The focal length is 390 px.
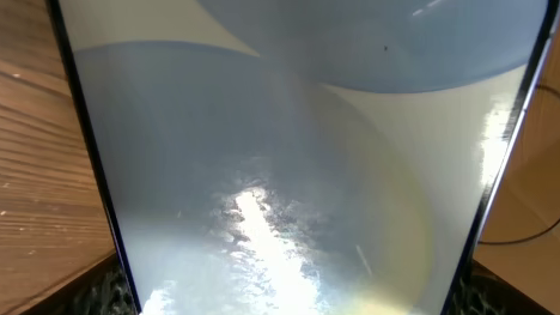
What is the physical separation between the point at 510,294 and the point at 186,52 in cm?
7.3

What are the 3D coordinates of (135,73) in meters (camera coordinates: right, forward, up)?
(-0.024, 0.064, 0.014)

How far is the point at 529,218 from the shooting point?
829 millimetres

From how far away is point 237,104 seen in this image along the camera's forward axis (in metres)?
0.066

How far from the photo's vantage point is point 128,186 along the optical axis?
77 millimetres

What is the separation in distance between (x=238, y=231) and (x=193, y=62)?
3.7cm

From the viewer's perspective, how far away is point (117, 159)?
0.074 metres

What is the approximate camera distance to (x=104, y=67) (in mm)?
64

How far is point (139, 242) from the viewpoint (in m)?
0.085

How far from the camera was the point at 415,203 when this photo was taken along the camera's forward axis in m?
0.073

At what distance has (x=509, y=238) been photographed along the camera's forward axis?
0.841m

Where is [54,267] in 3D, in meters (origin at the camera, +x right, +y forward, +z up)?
(-0.143, 0.256, -0.070)

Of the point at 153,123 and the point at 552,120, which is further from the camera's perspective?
the point at 552,120

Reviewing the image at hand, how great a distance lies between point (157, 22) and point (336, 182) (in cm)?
4.1

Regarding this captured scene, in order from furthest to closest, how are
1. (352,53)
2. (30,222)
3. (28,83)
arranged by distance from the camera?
1. (30,222)
2. (28,83)
3. (352,53)

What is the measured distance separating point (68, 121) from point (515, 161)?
829 millimetres

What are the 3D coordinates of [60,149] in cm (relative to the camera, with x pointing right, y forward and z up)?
(-9.7, 17.6, 0.4)

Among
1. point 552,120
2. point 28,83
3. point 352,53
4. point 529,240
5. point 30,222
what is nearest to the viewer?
point 352,53

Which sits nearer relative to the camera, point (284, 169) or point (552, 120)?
point (284, 169)

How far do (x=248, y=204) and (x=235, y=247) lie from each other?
12mm

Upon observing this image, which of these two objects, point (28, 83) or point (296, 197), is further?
point (28, 83)

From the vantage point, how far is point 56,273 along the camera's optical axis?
10.39 inches

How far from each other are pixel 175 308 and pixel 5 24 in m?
0.102
